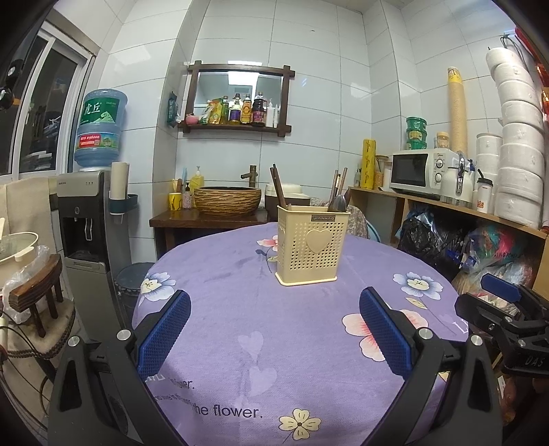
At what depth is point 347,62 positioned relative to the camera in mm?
1290

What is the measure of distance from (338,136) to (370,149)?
285mm

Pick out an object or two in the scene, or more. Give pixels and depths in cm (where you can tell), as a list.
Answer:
- microwave (425, 171): 86.5 cm
- woven basin (227, 201): 101.2 cm
- purple flowered cloth (275, 343): 25.9 cm
- water dispenser (89, 212)
- cream perforated utensil holder (311, 244): 40.9 cm

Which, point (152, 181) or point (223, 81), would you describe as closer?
point (152, 181)

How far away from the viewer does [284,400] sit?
0.550ft

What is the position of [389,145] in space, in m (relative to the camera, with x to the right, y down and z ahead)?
(0.831, -0.616, 1.285)

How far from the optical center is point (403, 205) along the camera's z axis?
116.8 centimetres

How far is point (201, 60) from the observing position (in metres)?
1.124

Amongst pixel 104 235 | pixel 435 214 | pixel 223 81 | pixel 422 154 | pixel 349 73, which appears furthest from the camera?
pixel 349 73

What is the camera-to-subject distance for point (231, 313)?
31.7cm

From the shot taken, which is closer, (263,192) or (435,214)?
(435,214)

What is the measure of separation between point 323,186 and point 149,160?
1.189 meters

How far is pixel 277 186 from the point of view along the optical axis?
431mm

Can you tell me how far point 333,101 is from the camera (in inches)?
54.05

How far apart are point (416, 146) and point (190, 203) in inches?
57.16

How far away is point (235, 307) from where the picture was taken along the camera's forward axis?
33.2 cm

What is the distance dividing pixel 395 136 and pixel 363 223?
0.711m

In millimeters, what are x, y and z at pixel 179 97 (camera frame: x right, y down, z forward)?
(-644, -902, 1110)
